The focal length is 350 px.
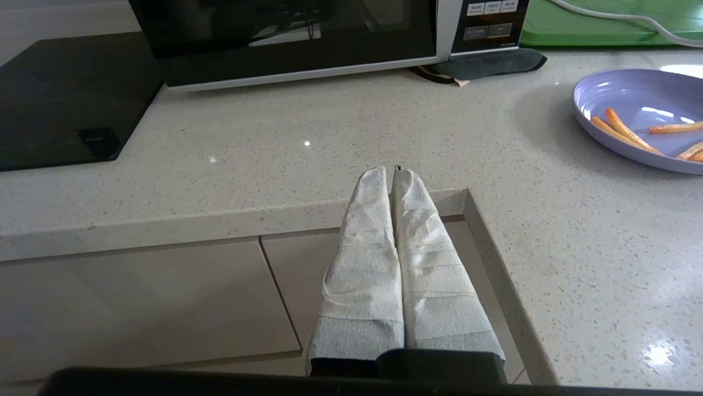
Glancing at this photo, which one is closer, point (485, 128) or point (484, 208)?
point (484, 208)

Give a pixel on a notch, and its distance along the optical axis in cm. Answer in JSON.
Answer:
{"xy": [467, 198], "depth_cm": 34.5}

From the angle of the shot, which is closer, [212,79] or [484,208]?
[484,208]

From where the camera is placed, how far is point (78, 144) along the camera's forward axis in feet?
1.401

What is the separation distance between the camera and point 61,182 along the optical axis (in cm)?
38.7

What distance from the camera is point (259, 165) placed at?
390 mm

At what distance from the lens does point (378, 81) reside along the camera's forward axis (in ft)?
1.661

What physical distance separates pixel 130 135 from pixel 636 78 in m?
0.652

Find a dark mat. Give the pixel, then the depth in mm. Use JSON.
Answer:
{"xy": [483, 64], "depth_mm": 488}

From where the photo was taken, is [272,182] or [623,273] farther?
[272,182]

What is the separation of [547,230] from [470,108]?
0.201 meters

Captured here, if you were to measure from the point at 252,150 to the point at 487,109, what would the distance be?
294 mm

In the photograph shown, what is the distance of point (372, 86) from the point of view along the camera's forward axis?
498 millimetres

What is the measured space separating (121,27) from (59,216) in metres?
0.557

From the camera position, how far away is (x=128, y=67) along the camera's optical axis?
21.66 inches

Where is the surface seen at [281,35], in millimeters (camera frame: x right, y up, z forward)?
(-87, 199, 429)

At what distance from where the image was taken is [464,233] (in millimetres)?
346

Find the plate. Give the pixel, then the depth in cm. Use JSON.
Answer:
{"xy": [643, 117], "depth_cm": 41.9}

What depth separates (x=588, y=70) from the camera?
502mm

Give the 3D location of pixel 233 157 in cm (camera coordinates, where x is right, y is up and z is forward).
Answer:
(-13.7, 4.8, 40.4)
